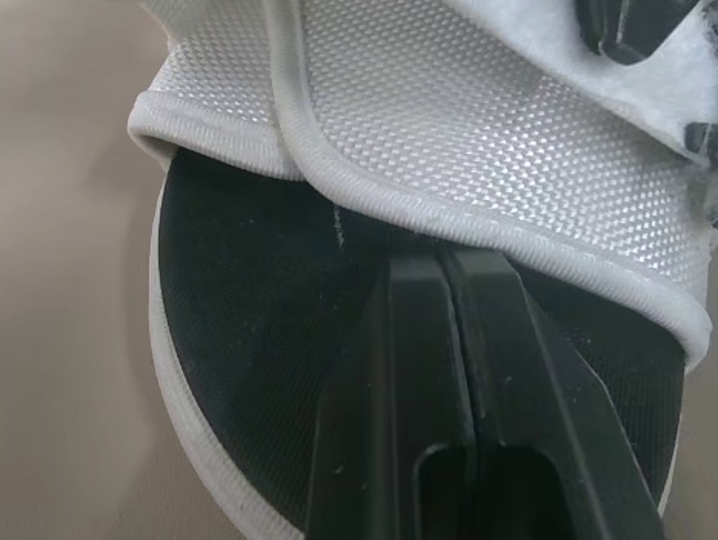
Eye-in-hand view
**Question:** Camera-to-surface at (57, 11) range?
(A) 113 millimeters
(B) 177 millimeters
(C) 72 millimeters
**Answer:** (B) 177 millimeters

**Question:** Checking: how far is the surface at (185, 459) from the surface at (312, 134)?
(A) 56 millimeters
(B) 29 millimeters
(C) 109 millimeters
(D) 15 millimeters
**Answer:** (A) 56 millimeters

**Question:** 200 millimeters — is the surface at (185, 459) closer than that to the camera?
(A) No
(B) Yes
**Answer:** (B) Yes

**Question:** At what distance from the camera does the surface at (171, 146) appear?
(A) 218 millimeters
(B) 116 millimeters
**Answer:** (B) 116 millimeters

**Question:** For the surface at (266, 443) and the surface at (209, 165), which is farther from the camera?
(A) the surface at (209, 165)
(B) the surface at (266, 443)
**Answer:** (A) the surface at (209, 165)

**Question:** How much is the distance from the surface at (209, 165) to the surface at (57, 11)?
(A) 17 millimeters
(B) 57 millimeters
(C) 105 millimeters
(D) 31 millimeters
**Answer:** (C) 105 millimeters

**Question:** distance from camera to the surface at (312, 134)?
(A) 169 millimeters
(B) 94 millimeters
**Answer:** (B) 94 millimeters

